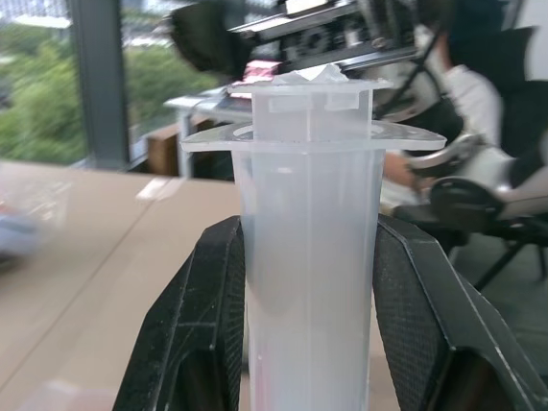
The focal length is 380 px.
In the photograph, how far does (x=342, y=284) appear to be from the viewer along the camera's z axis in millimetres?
93

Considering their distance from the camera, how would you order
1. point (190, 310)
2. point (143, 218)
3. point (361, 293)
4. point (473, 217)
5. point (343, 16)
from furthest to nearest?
point (143, 218) > point (473, 217) > point (343, 16) > point (361, 293) > point (190, 310)

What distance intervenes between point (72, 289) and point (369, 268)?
0.396m

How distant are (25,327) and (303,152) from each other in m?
0.376

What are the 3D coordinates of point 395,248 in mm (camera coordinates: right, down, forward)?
(27, 9, 84)

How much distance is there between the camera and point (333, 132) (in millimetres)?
85

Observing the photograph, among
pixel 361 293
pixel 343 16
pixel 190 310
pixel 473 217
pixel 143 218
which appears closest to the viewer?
pixel 190 310

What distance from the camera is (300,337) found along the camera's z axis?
9.7 centimetres

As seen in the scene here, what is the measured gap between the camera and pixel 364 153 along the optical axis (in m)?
0.085

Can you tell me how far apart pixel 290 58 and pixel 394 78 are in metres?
0.114

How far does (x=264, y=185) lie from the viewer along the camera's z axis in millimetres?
89

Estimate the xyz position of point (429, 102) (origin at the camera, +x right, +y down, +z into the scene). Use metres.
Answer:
(0.119, -0.079, 0.290)

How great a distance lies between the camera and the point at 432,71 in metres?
0.278

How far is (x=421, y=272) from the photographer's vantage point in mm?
69

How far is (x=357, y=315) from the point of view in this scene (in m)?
0.096

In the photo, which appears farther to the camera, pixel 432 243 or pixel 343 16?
pixel 343 16

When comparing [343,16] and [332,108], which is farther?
[343,16]

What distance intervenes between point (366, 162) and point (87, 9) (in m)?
1.108

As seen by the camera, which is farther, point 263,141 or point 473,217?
point 473,217

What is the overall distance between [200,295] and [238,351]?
19 millimetres

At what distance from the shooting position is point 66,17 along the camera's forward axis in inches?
37.92

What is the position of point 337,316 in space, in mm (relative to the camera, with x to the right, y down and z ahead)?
(16, 28, 95)
